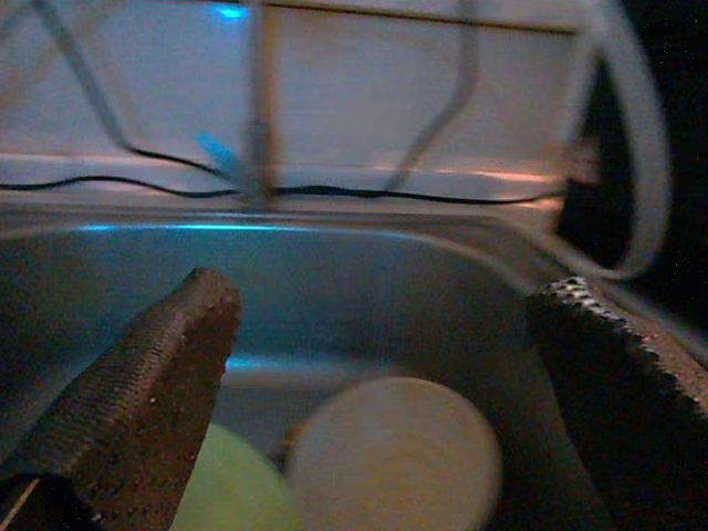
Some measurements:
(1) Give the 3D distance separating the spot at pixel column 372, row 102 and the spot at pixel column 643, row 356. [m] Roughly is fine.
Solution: Approx. 0.44 meters.
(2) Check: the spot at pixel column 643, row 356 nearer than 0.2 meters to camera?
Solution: Yes.
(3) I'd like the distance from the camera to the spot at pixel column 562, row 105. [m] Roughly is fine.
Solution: Approx. 0.48 meters.
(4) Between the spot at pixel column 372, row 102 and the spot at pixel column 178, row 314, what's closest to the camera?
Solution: The spot at pixel column 178, row 314.
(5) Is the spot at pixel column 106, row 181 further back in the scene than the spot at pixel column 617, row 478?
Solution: Yes.
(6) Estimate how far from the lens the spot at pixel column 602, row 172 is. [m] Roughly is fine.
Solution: Approx. 0.36 meters.
